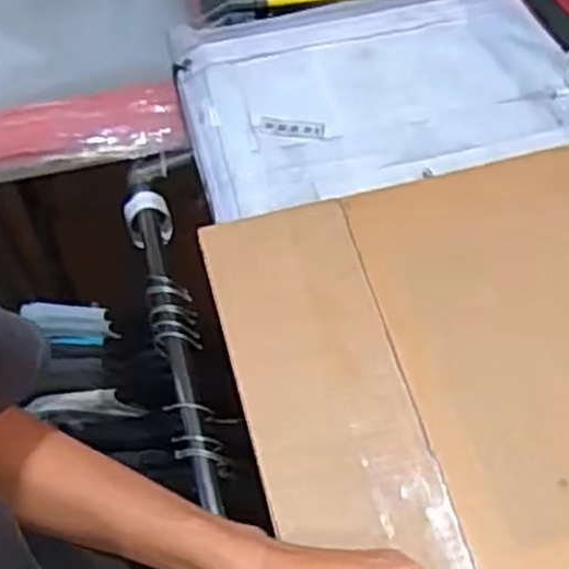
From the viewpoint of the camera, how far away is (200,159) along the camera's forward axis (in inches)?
31.71

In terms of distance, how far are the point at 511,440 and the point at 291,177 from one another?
0.313 meters

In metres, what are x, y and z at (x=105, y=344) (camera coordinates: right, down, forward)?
(-0.211, 0.071, 0.986)

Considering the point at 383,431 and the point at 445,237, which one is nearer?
the point at 383,431

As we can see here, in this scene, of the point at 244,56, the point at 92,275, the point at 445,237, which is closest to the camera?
the point at 445,237

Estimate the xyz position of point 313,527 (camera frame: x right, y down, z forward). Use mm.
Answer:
(21, 178, 599)

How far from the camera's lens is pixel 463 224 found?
2.406ft

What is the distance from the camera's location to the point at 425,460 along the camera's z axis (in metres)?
0.615

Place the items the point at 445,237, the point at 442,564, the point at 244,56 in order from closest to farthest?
the point at 442,564 → the point at 445,237 → the point at 244,56

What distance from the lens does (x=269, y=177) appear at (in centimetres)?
77.5

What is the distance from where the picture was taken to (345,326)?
2.226 feet

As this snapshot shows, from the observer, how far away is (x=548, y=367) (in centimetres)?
65.9

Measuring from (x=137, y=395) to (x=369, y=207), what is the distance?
1.217 ft

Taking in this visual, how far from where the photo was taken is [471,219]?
736 millimetres

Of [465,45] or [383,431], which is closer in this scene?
[383,431]

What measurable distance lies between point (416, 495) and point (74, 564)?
24.8cm

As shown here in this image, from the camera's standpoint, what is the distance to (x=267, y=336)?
673mm

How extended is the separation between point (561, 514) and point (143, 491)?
0.300 m

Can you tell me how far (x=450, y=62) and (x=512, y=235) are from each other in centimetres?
21.6

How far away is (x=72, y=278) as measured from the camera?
47.61 inches

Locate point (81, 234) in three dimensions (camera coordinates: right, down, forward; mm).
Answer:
(-283, -68, 1176)

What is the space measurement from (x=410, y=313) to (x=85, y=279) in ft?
2.139

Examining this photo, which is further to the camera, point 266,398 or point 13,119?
point 13,119
